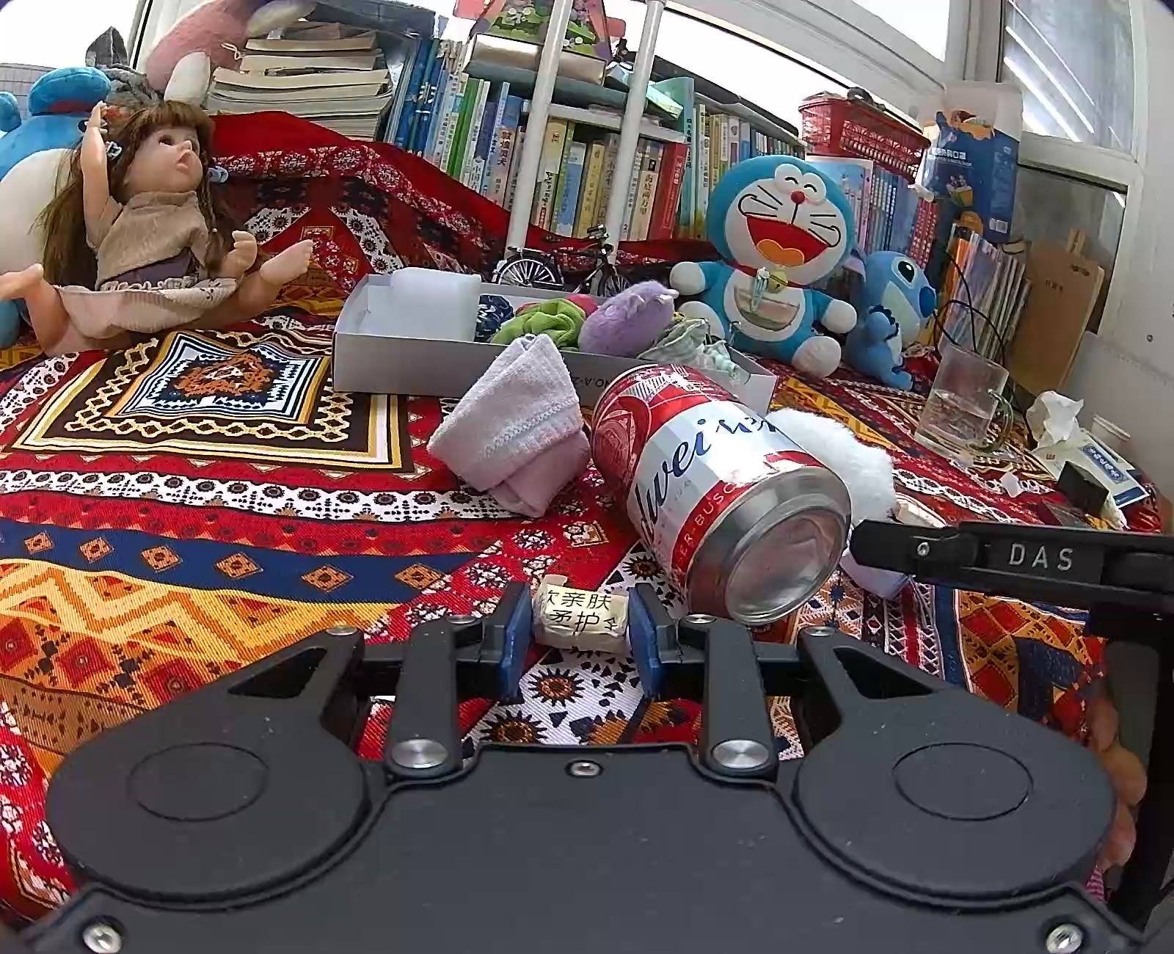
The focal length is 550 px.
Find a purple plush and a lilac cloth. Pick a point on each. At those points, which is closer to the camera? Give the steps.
Purple plush: at (625, 326), depth ≈ 33.2 cm
Lilac cloth: at (515, 439), depth ≈ 21.8 cm
Compare the depths: 21.8 < 33.2
Answer: lilac cloth
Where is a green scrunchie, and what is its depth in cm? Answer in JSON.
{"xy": [556, 319], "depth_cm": 34.6}
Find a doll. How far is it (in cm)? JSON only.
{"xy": [156, 263], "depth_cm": 28.0}
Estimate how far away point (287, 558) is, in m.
0.167
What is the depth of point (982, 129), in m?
0.599
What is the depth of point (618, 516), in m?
0.234
